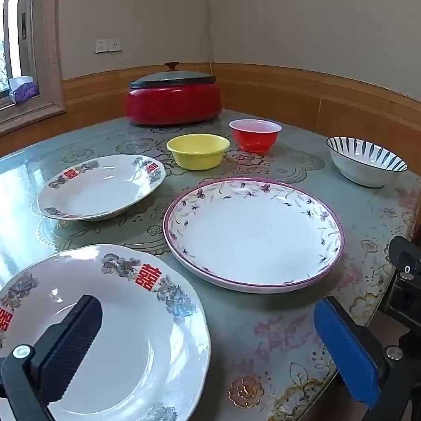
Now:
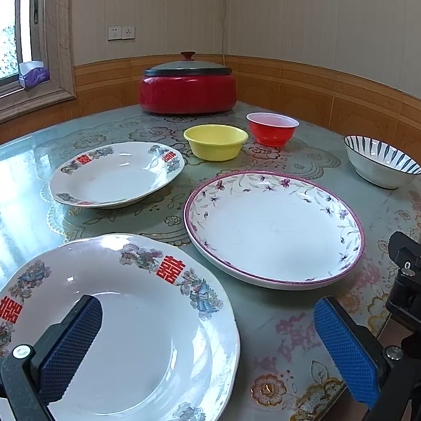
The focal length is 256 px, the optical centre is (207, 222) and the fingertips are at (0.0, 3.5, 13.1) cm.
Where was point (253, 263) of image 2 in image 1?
[230, 268]
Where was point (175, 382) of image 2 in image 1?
[152, 384]
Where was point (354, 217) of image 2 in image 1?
[335, 217]
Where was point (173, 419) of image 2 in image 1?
[148, 418]
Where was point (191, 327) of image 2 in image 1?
[166, 331]
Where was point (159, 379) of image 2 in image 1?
[137, 381]
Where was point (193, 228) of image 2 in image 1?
[172, 237]
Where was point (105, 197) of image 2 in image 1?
[90, 210]
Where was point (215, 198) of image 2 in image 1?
[196, 207]
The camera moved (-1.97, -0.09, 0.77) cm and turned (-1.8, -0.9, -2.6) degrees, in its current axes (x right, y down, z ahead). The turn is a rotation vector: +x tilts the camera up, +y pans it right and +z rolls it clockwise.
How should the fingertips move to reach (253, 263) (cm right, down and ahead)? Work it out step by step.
Match in image 1: (230, 268)
Lens distortion: small
Without the rotation = (230, 268) rotated by (1.8, 0.9, 2.6) degrees = (232, 261)
Disparity in x = 232 - 253 = -21 px
Pixels from centre = 232 - 207 = 25 px
Depth = (focal length * move right - pixels from centre * move ahead) / disparity = (256 * (-1.97) - 25 * 0.77) / (-21) = (-504.32 - 19.25) / (-21) = -523.57 / (-21) = 24.9 cm
Right of the camera = (x - centre x) * depth / focal length = (253 - 207) * 24.9 / 256 = 4.5 cm
Down from the camera = (y - centre y) * depth / focal length = (263 - 222) * 24.9 / 256 = 4.0 cm
Offset = (right, down, depth) - fingertips = (4.5, 4.0, 24.9) - (0.0, 3.5, 13.1) = (4.5, 0.5, 11.8) cm
Would closing now pinch that exact spot? no
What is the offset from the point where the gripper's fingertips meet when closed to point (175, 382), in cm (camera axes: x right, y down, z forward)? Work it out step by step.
Match in image 1: (152, 384)
Lens distortion: too large to triangulate
Depth ~ 15.0 cm
Right of the camera ~ -2.2 cm
Down from the camera ~ 11.0 cm
Offset = (right, down, depth) - fingertips = (-2.2, 11.0, 15.0) - (0.0, 3.5, 13.1) = (-2.2, 7.5, 1.9) cm
Would closing now pinch that exact spot? no
